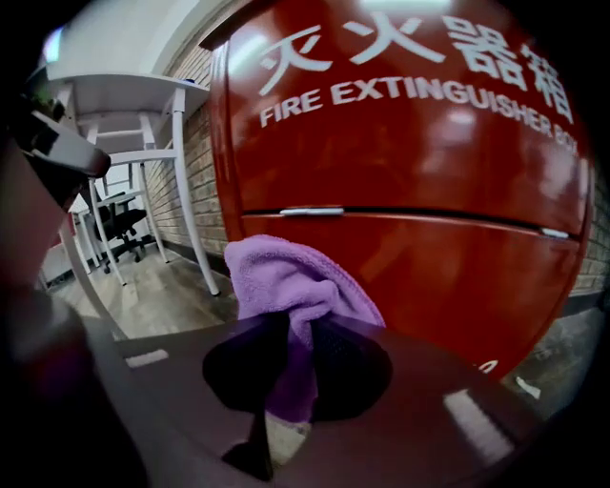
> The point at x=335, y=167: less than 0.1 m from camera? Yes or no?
yes
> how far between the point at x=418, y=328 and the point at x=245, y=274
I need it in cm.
12.2 cm
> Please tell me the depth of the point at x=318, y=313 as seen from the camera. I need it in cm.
8.6 cm
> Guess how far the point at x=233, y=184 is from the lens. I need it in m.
0.098 m
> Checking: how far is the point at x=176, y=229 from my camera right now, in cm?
79.5 cm
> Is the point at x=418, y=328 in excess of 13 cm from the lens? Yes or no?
no
